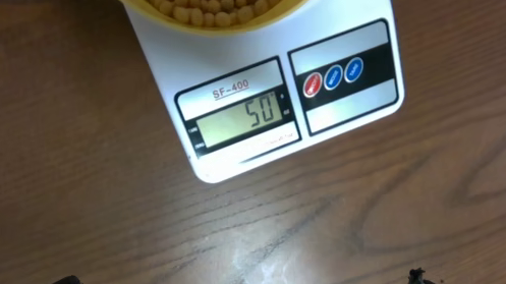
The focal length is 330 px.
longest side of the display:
2 inches
